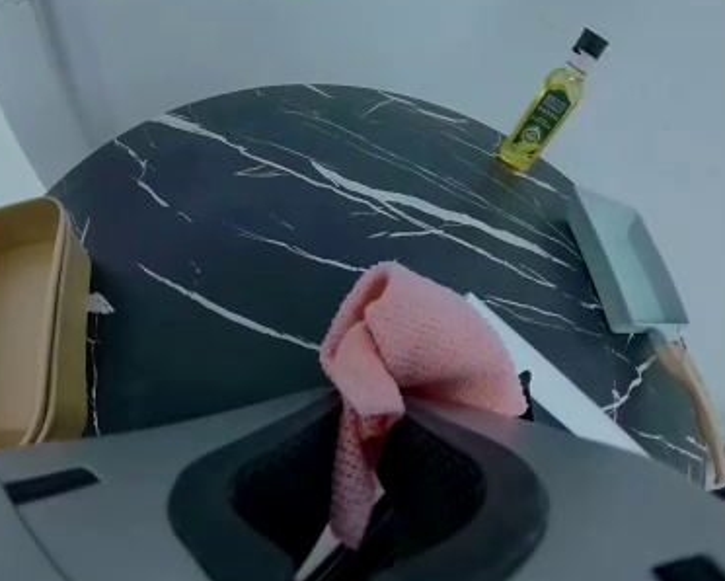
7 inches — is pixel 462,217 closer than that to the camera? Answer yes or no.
no
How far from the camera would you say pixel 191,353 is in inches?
roughly 7.1 inches
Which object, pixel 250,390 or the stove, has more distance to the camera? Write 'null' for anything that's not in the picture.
null
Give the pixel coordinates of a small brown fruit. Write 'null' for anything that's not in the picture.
null
